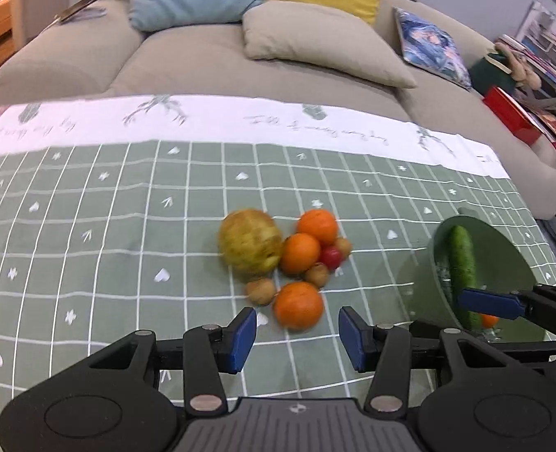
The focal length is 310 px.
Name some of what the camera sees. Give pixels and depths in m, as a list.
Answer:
- green bowl (498, 254): 0.336 m
- beige sofa (213, 60): 0.622 m
- cucumber (462, 266): 0.311 m
- small red fruit (331, 257): 0.322 m
- yellow-green pear (249, 241): 0.271 m

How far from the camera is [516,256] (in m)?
0.318

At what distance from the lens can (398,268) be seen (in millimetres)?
359

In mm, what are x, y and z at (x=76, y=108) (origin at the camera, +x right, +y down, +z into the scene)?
(-371, -218, 443)

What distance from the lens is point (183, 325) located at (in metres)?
0.265

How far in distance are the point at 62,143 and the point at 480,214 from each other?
0.728m

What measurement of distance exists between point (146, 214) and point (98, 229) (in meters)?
0.060

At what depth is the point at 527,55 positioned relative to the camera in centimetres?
102.1

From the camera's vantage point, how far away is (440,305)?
0.792 feet

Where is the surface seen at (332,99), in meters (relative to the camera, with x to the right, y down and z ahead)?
(0.113, -0.272, 0.612)

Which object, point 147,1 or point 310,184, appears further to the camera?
point 147,1

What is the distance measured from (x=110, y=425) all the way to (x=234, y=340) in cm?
6.2

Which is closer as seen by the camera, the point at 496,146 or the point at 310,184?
the point at 310,184

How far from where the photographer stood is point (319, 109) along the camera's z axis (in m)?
0.571

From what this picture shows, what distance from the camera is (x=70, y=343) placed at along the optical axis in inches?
8.78

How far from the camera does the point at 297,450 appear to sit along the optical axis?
4.6cm

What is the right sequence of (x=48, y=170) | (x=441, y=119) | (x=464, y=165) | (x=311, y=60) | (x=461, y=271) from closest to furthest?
(x=461, y=271), (x=48, y=170), (x=464, y=165), (x=311, y=60), (x=441, y=119)

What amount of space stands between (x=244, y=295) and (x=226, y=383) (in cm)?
9.0
